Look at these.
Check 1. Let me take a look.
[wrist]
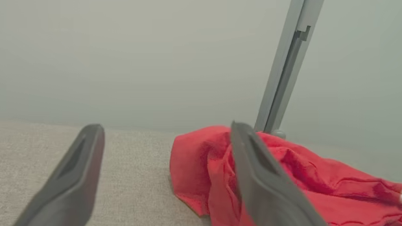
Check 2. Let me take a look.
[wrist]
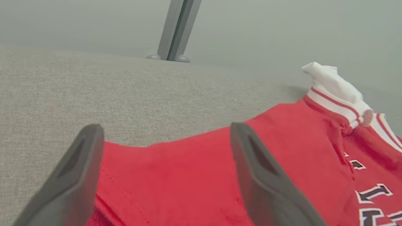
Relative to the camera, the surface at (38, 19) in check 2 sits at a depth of fifty-four centimetres.
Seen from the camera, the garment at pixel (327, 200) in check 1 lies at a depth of twenty-five centimetres.
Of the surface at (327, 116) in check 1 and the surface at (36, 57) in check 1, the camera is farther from the surface at (327, 116) in check 1.
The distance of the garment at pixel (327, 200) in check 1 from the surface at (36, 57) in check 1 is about fifty-four centimetres.
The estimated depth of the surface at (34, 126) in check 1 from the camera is forty centimetres.
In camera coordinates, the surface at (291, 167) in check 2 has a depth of twenty-five centimetres.
